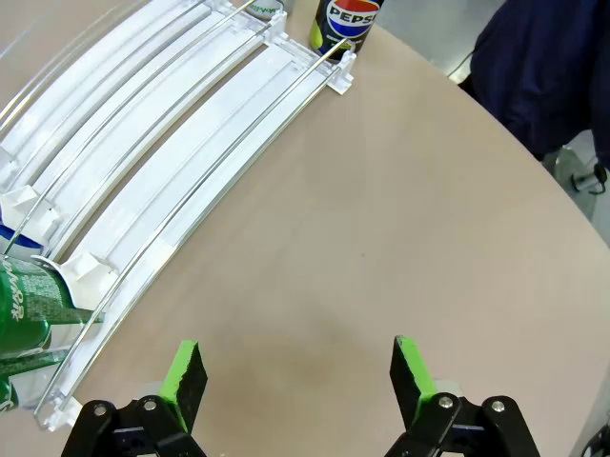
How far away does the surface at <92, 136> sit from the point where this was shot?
23.0 cm
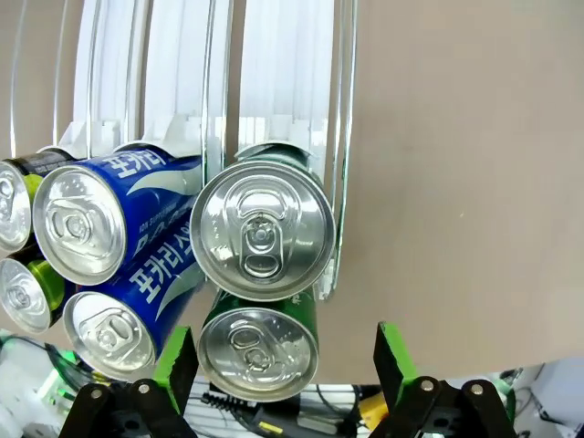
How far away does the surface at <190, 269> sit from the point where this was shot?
18.6 cm
